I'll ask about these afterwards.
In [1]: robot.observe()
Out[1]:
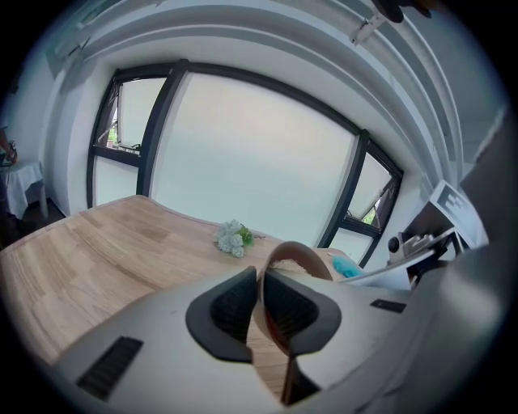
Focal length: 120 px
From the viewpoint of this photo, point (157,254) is 26.6 cm away.
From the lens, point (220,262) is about 34.4 cm away.
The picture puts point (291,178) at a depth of 91.9 cm.
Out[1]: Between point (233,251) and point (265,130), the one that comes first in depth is point (233,251).
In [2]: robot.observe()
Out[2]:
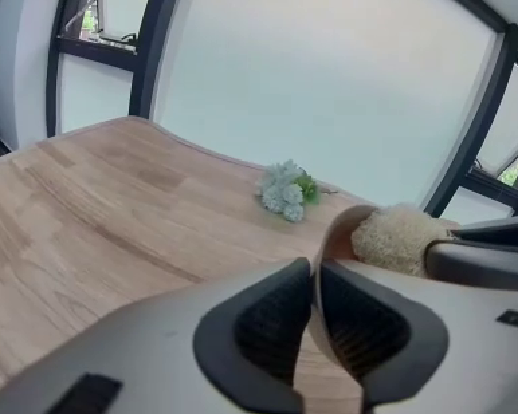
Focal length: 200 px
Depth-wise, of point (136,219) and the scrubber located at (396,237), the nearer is the scrubber located at (396,237).
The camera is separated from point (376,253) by 12.2 cm.
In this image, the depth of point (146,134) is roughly 56.9 cm.
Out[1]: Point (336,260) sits 52.1 cm from the camera.
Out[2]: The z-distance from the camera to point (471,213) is 88.8 cm.
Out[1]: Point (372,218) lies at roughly 132.0 cm from the camera.
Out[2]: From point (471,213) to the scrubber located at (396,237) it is 148.8 cm.
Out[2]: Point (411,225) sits 9.9 cm from the camera.
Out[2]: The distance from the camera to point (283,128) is 85.6 cm.
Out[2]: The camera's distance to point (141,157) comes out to 47.1 cm.
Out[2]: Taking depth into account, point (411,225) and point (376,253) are 3.2 cm apart.
